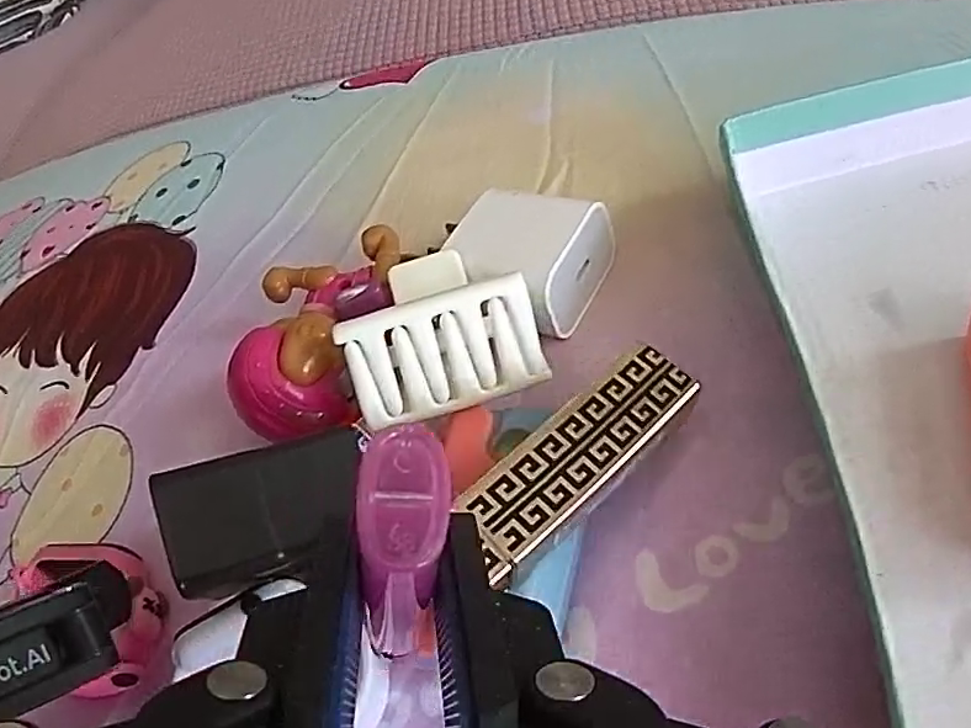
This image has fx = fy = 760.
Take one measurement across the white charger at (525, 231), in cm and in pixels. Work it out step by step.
True size: about 4.9 cm
Opposite edges: (479, 196), (599, 287)
Apparent size = sqrt((599 - 479)^2 + (287 - 196)^2) = 151 px
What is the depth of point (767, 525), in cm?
16.1
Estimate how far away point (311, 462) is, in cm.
17.0
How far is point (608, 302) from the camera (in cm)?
22.7
